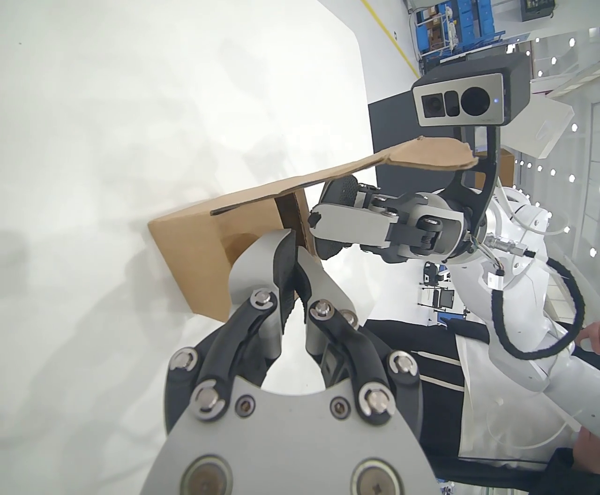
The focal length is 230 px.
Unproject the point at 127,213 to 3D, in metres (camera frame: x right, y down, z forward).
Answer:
(-0.109, -0.024, 0.144)

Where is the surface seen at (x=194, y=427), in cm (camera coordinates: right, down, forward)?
(-2.4, 4.4, 5.3)

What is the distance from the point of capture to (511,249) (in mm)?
179

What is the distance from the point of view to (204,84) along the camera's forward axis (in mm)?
185

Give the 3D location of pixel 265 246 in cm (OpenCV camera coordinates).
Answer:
(-1.3, -0.2, 10.8)

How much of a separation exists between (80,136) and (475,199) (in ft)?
0.940

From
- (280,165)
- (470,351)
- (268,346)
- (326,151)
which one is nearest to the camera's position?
(268,346)

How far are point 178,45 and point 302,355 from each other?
1.157 feet

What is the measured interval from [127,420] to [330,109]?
0.438 metres

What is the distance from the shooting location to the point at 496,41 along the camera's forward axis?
4263 mm

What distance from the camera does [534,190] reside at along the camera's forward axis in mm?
4674

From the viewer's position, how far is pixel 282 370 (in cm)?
27.3

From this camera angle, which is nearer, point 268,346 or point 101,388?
point 268,346

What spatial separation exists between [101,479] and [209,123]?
10.66 inches

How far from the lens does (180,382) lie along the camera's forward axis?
0.217 ft

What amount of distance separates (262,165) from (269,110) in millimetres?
65

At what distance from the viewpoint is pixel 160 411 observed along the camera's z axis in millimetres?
159

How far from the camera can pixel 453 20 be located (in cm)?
447.7

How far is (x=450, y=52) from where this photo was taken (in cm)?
478.2

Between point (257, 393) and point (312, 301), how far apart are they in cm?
4.2

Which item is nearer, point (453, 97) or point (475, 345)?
point (453, 97)

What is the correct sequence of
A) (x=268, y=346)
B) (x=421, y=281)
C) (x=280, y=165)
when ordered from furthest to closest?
1. (x=421, y=281)
2. (x=280, y=165)
3. (x=268, y=346)

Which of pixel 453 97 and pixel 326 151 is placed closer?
pixel 453 97
